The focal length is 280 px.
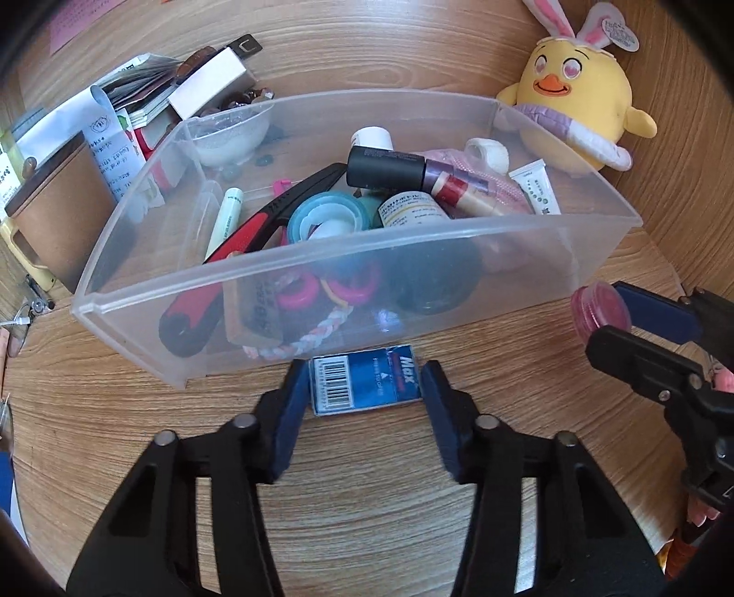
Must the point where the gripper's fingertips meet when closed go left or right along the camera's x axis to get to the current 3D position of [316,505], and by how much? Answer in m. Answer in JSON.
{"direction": "left", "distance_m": 0.021}

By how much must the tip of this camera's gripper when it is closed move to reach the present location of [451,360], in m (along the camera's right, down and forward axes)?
(0.042, -0.003, 0.001)

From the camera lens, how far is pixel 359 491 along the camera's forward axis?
96mm

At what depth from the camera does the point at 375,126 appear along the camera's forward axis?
0.185 m

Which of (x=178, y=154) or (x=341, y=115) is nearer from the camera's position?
(x=178, y=154)

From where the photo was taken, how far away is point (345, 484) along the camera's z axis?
0.098m

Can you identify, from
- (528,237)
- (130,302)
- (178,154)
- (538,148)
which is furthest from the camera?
(538,148)

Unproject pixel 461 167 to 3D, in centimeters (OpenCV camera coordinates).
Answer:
(6.9, -9.4, 18.2)

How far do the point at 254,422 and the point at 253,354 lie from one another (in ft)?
0.141

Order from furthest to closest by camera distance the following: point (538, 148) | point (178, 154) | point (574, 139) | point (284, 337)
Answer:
point (574, 139) → point (538, 148) → point (178, 154) → point (284, 337)

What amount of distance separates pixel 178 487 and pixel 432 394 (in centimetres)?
9.2

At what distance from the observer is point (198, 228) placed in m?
0.165

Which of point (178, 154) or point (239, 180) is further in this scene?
point (239, 180)

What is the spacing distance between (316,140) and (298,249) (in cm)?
15.8

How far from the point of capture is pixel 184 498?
4.9 centimetres

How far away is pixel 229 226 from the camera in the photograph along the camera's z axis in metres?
0.160

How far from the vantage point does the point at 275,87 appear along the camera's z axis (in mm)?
237

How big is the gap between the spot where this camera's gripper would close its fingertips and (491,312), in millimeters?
71

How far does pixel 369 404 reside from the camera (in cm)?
11.3

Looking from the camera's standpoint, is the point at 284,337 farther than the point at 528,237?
Yes

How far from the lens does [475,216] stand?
132 mm

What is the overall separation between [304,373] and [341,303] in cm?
3.9

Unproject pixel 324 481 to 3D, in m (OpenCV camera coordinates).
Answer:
(-0.018, 0.077, 0.098)

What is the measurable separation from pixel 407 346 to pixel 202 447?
0.315ft

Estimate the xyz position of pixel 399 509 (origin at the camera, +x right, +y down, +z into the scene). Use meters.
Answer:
(0.014, 0.088, 0.091)

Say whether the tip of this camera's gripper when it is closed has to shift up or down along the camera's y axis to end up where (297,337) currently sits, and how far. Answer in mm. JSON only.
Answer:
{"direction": "up", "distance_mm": 19}

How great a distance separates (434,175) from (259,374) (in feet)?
0.456
